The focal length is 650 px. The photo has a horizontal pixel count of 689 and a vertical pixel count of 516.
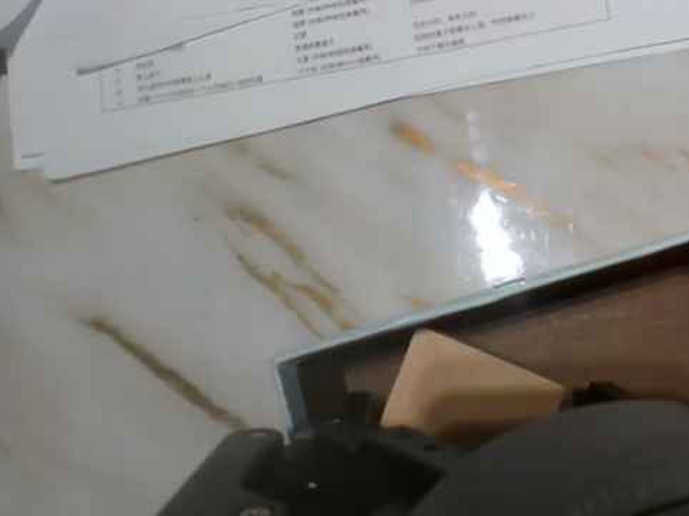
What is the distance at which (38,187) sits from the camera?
0.295 m

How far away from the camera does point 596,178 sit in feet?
0.806

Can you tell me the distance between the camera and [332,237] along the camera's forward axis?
10.45 inches

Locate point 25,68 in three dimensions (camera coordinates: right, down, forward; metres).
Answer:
(-0.144, -0.086, 0.302)

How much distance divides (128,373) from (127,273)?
0.042 metres

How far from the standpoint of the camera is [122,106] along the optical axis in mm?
290

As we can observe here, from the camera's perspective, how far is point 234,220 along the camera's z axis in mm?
275

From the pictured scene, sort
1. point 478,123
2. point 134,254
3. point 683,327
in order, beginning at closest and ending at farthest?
point 683,327 < point 478,123 < point 134,254

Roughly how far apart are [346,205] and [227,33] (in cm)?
9.3

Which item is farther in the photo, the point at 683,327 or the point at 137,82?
the point at 137,82

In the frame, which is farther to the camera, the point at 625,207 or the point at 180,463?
the point at 180,463

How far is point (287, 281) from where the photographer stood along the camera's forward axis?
267 mm

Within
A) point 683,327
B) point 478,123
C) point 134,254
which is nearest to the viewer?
point 683,327

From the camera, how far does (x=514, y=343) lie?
24.3cm

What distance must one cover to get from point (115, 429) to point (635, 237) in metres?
0.222

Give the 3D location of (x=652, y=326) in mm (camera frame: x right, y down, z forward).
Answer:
(113, 25, 233)

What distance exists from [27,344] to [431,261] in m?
0.178

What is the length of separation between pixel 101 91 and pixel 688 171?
0.245 meters

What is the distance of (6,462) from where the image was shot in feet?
0.934

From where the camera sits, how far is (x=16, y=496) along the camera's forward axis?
28.2cm

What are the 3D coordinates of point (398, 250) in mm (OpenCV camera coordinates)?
(22, -3, 259)

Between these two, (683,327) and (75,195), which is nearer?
(683,327)

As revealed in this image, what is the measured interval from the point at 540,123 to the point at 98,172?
188 millimetres
